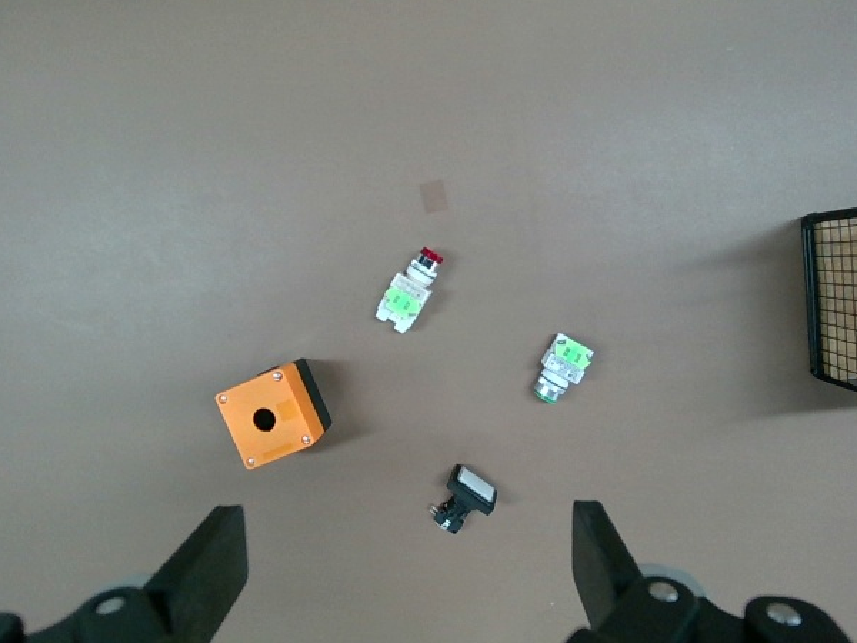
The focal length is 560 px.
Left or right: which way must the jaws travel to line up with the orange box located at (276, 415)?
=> left
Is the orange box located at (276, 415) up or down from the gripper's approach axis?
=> down
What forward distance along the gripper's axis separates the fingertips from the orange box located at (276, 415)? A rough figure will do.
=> 0.34 m
